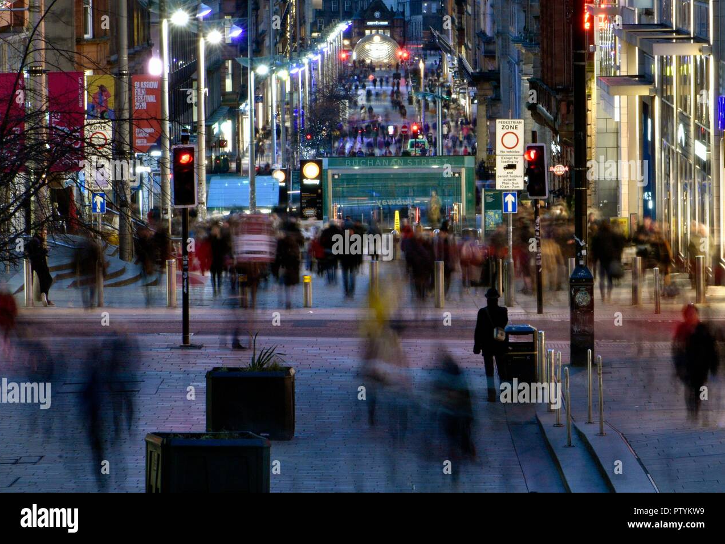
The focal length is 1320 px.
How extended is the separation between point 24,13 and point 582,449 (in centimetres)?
2858

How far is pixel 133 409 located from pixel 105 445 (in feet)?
5.24

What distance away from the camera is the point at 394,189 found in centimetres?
4444

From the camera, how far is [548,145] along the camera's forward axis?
2429 inches

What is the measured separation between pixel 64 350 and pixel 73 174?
7.82 m

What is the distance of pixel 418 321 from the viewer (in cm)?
2300

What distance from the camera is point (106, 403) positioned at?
14359 mm

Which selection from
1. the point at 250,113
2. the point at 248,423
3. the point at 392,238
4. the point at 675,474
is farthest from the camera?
the point at 250,113

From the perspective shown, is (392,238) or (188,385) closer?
(188,385)

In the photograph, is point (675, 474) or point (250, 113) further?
point (250, 113)

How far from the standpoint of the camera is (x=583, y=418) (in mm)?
13883

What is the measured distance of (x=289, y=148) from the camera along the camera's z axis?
7694 centimetres

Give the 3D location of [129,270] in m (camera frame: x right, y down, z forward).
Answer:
(-5.61, -0.03, 31.69)

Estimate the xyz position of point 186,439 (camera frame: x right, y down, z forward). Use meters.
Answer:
(-1.18, 1.12, 8.84)

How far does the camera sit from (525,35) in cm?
6612

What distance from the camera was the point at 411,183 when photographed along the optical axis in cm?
4428

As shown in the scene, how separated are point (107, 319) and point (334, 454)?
10.9 m

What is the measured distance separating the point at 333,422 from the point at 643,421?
127 inches

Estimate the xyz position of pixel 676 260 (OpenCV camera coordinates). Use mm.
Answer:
(7895, -294, 33094)

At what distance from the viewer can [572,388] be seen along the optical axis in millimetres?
15820

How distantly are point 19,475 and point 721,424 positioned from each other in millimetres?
6759

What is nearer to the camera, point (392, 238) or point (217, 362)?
point (217, 362)

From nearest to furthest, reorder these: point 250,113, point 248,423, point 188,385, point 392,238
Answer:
point 248,423, point 188,385, point 392,238, point 250,113
